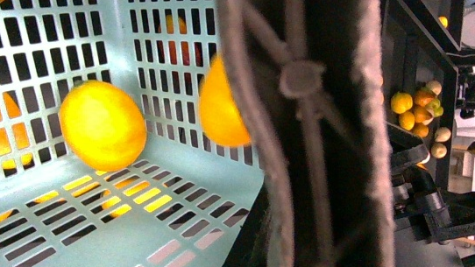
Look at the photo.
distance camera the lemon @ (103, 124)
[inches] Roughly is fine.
11
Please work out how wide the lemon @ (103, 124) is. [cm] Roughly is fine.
8
